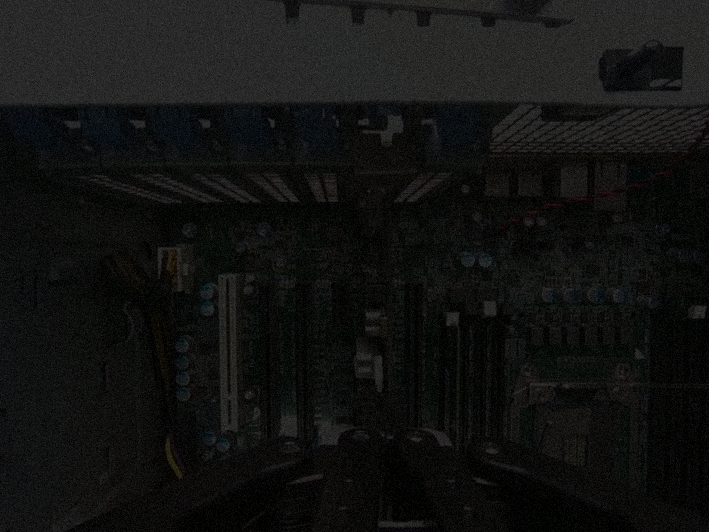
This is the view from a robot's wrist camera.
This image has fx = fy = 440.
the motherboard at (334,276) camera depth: 245 millimetres.
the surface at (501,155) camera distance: 210 millimetres.
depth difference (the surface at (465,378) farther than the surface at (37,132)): 123 millimetres.
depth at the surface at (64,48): 94 millimetres.
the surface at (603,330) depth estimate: 243 millimetres.
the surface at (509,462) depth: 96 millimetres.
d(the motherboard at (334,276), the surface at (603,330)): 154 millimetres.
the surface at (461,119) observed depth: 122 millimetres.
